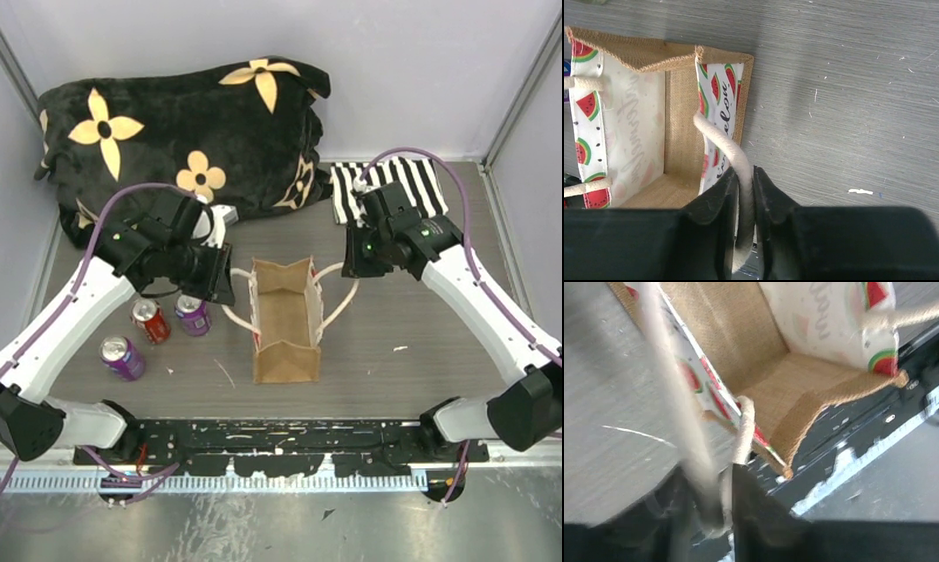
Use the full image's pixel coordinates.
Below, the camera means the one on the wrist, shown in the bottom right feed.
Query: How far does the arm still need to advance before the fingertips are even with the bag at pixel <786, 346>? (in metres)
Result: The bag at pixel <786, 346> is 0.23 m ahead.
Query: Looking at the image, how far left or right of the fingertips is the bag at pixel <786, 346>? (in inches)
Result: 3 in to the right, approximately.
